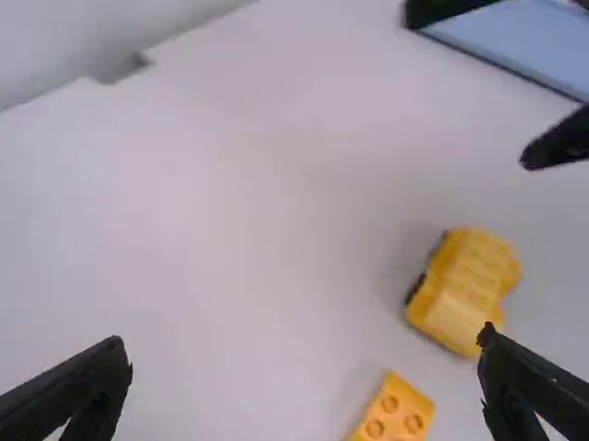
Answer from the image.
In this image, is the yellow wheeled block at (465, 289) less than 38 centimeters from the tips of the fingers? Yes.
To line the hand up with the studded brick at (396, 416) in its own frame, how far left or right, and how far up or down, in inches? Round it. Right by 2 inches; down by 4 inches.
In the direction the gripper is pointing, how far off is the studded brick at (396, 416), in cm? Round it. 6 centimeters.
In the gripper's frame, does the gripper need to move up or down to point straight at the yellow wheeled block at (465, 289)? Down.
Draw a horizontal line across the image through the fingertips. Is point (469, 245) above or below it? Above.
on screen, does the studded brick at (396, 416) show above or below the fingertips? Below.
